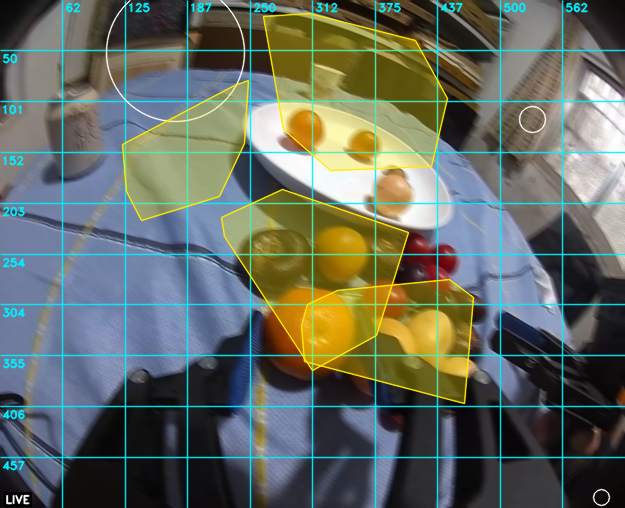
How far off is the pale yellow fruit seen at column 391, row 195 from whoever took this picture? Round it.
Its depth is about 0.20m.
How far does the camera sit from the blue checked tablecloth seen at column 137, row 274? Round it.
0.12m.
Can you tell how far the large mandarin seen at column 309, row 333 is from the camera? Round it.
0.10m, roughly.
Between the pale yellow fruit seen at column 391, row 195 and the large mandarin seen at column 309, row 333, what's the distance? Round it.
Close to 0.15m.
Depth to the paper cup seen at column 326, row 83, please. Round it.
Looks like 0.41m.
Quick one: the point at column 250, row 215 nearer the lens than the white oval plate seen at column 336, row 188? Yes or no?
Yes
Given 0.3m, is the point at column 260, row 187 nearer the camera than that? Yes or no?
Yes
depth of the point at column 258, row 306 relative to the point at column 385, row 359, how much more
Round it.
The gap is 0.06m.
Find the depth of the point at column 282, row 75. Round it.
About 1.01m.
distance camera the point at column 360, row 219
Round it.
The point at column 360, row 219 sits about 0.17m away.
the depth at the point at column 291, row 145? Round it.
I'd estimate 0.25m.
